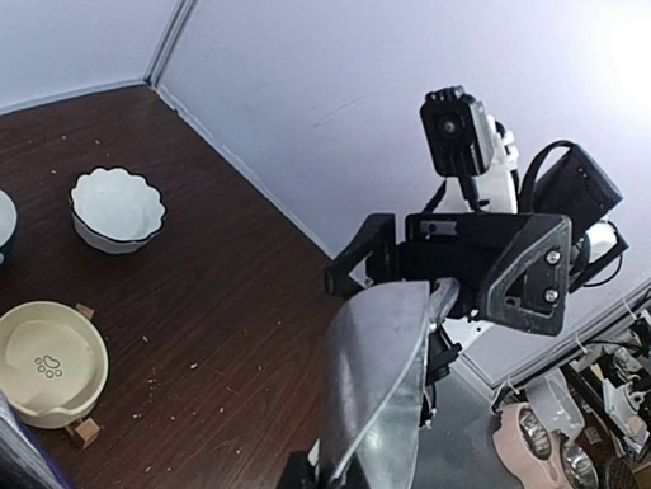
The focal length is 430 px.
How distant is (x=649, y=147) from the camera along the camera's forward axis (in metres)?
0.55

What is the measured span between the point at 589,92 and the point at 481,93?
0.18 meters

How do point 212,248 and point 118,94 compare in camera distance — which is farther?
point 118,94

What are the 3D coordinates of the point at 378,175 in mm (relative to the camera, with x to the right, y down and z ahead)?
(97, -124, 766)

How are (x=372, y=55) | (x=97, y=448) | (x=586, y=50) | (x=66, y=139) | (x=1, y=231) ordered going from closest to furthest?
(x=97, y=448) → (x=1, y=231) → (x=586, y=50) → (x=66, y=139) → (x=372, y=55)

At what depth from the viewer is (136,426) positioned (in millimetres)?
404

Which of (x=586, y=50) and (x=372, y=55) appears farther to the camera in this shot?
(x=372, y=55)

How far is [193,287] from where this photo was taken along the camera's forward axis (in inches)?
22.63

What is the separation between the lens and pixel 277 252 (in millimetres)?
724

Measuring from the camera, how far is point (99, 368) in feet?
1.24

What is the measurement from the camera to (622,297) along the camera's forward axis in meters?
0.64

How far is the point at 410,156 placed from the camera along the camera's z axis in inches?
28.65

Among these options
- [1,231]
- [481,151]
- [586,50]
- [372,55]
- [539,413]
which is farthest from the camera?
[539,413]

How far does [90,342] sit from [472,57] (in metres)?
0.67

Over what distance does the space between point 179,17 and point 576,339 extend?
1010mm

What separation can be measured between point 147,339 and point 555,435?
2.568 feet

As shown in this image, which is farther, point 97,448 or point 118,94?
point 118,94

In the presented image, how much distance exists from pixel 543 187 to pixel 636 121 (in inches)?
17.89

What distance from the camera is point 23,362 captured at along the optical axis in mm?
346

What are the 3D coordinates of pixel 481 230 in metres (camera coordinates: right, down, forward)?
(0.093, -0.008, 0.244)

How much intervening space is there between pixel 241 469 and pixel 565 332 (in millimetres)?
619

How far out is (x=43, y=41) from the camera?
540 mm

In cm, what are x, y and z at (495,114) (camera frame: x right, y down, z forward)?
(27.9, -21.2, 64.2)
